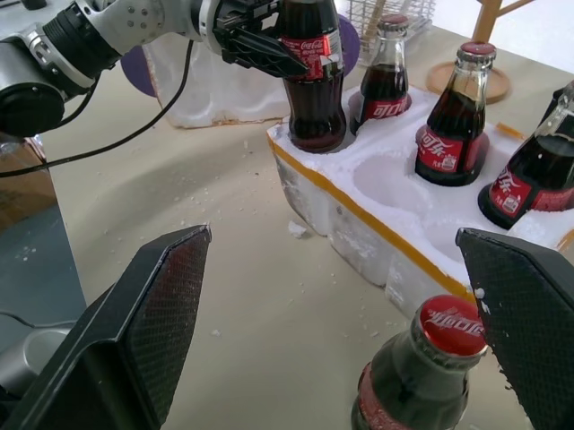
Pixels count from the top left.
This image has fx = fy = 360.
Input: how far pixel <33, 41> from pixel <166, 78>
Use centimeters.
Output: Around 18.2 centimeters, point to point.
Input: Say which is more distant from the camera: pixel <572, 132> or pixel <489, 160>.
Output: Pixel <489, 160>, by depth.
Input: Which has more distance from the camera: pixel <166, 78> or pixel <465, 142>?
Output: Pixel <166, 78> is the more distant one.
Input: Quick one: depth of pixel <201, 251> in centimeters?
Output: The camera is 9.4 centimeters from pixel <201, 251>.
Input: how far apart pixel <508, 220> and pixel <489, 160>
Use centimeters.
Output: The distance is about 6.7 centimeters.
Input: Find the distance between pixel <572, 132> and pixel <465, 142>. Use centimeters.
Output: 7.1 centimeters
